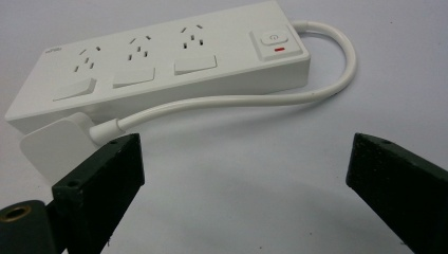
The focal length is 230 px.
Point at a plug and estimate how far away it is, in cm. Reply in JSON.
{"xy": [54, 144], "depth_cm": 13.3}
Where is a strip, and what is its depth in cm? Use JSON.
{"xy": [160, 58], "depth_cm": 17.1}
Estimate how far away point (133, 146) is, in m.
0.086
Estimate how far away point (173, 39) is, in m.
0.184
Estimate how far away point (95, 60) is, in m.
0.182
